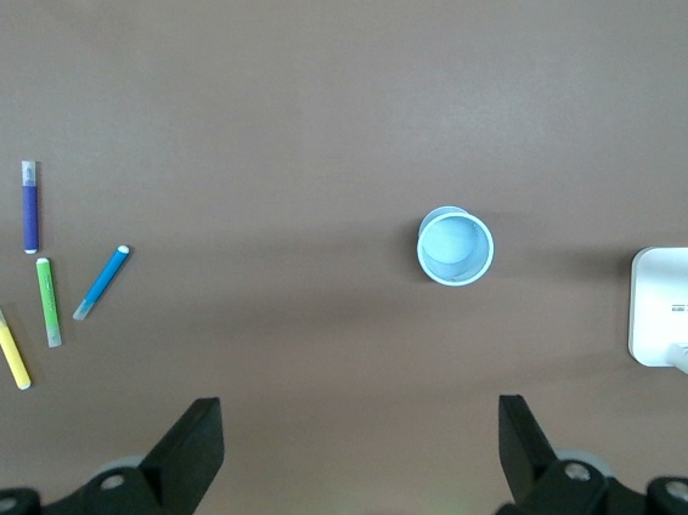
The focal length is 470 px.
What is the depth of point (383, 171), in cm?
64.4
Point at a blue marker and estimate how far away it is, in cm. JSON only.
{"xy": [28, 167], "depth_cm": 66.2}
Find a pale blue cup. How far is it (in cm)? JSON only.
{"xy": [455, 249], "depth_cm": 64.5}
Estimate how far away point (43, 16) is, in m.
0.639
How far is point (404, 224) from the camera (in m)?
0.653
